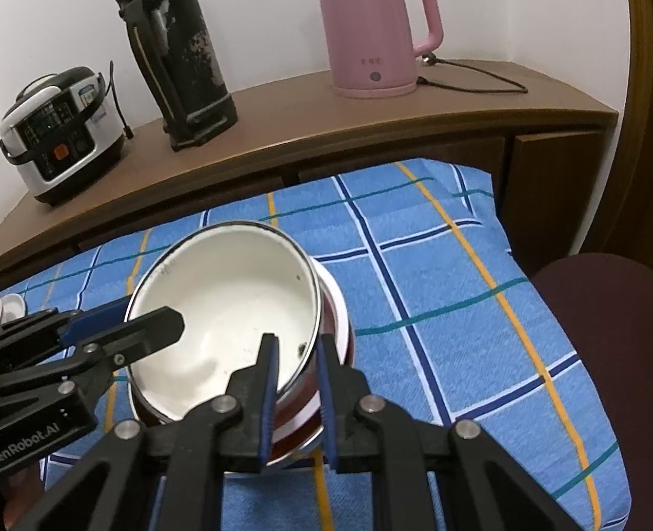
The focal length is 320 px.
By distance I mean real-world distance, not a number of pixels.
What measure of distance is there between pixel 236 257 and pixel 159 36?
35.0 centimetres

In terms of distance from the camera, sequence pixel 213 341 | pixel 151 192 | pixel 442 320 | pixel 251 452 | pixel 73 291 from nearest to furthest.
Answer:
pixel 251 452 → pixel 213 341 → pixel 442 320 → pixel 73 291 → pixel 151 192

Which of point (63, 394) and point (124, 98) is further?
point (124, 98)

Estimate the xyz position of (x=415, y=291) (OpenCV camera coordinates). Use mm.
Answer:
(68, 20, 235)

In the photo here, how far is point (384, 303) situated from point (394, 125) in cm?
24.5

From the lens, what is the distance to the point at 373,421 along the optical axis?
7.3 cm

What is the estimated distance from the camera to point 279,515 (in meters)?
0.134

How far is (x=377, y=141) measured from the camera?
370mm

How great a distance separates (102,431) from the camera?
0.173m

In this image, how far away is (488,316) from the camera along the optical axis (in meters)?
0.209

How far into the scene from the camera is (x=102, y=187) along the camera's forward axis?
0.380 meters

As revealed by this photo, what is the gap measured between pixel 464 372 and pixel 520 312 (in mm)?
69

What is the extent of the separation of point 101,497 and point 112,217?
412mm

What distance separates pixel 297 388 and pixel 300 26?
0.732 m

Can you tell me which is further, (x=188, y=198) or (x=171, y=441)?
(x=188, y=198)

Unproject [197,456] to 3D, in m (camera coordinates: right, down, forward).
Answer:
(-0.028, 0.043, 0.057)

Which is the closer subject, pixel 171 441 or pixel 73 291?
pixel 171 441

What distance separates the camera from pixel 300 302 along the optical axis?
16.2 centimetres

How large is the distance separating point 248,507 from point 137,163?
0.484m

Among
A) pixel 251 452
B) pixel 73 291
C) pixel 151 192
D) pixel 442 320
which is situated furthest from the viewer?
pixel 151 192

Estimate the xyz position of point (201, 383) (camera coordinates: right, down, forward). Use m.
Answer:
(-0.068, 0.067, 0.157)

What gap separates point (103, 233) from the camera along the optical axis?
1.203ft

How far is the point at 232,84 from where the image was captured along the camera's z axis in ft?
2.026
